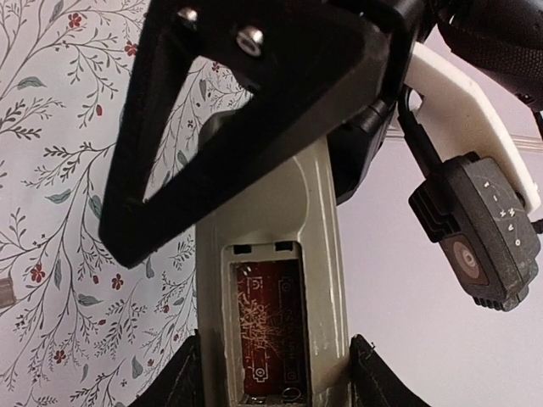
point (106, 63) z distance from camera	23.6 cm
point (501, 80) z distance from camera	10.2 cm
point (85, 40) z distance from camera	20.7 cm
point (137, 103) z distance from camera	6.8 cm
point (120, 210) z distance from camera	7.1 cm
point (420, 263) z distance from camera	59.7 cm
